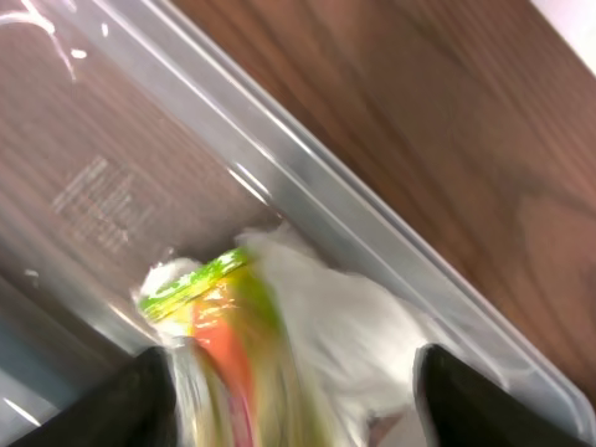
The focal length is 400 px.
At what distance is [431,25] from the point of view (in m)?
0.244

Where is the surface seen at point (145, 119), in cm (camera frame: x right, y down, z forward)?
(-7.8, -5.3, 20.5)

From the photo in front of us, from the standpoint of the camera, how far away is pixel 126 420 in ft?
0.239

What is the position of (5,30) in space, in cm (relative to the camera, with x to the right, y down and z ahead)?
(-14.3, -9.5, 19.3)

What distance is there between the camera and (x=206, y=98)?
0.212 m

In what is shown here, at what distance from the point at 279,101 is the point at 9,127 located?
0.136 meters

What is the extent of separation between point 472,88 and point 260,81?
0.131 meters

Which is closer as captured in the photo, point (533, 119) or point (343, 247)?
point (343, 247)

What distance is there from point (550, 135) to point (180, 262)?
0.784 feet

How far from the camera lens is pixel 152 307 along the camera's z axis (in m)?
0.197

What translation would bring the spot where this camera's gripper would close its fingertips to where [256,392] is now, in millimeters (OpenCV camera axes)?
(-17, 48, 98)

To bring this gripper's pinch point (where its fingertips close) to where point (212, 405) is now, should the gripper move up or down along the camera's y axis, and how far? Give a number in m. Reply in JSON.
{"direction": "down", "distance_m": 0.050}

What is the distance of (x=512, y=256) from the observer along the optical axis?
249 millimetres

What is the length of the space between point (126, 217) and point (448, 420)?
0.173 metres

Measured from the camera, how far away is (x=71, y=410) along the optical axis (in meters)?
0.062

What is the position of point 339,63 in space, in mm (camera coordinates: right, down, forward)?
(24, -92, 232)

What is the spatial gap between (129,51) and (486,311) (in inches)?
9.75

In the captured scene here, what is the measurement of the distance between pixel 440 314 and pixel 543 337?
7.3cm

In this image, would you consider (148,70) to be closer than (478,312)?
Yes

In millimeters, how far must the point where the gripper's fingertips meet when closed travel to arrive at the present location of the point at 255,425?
118

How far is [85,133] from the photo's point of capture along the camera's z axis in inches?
7.82

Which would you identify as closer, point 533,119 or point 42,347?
point 42,347

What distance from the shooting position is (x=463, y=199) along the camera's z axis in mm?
244

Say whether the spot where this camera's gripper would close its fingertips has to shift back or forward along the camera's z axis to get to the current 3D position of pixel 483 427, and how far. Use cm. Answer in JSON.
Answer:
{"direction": "back", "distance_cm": 2.9}

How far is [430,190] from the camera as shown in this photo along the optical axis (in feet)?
0.788
